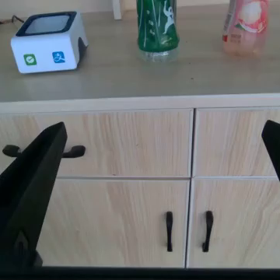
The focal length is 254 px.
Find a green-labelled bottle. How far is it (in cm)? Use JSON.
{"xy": [157, 26], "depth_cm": 37.8}
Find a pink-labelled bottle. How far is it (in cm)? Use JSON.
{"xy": [247, 26], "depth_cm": 38.8}
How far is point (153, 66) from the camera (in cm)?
40.4
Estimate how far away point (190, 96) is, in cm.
34.6
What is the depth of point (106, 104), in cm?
35.6
